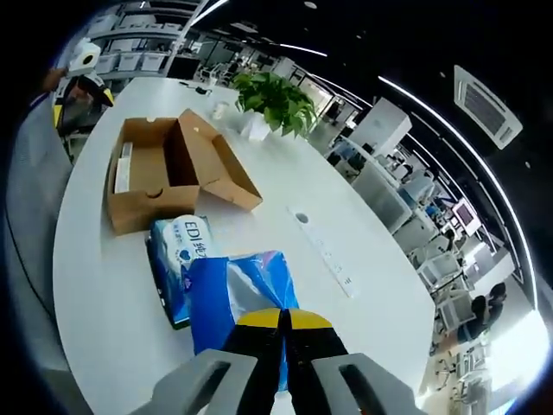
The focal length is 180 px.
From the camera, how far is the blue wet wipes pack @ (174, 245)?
The camera is 197 millimetres from the blue wet wipes pack @ (174, 245).
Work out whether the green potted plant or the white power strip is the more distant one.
It would be the green potted plant.
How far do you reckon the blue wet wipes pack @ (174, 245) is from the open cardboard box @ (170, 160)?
Straight line: 293 millimetres.
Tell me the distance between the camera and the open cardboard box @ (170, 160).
Maybe 372 millimetres.
